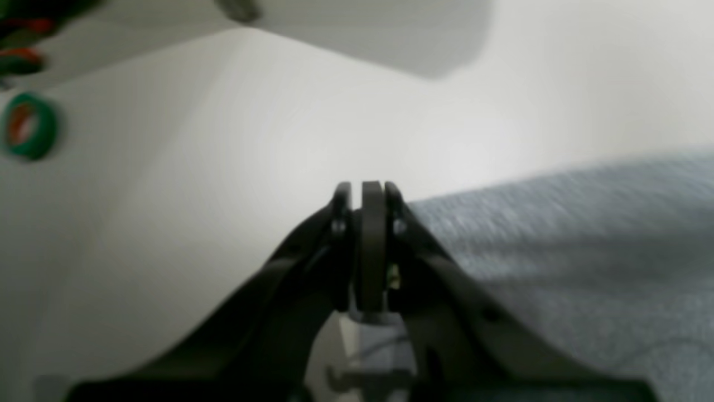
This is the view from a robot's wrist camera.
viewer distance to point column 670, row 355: 18.1 cm
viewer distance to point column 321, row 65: 23.9 cm
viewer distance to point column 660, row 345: 18.3 cm
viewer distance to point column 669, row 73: 20.1 cm
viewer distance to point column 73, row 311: 23.1 cm
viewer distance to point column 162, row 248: 23.3 cm
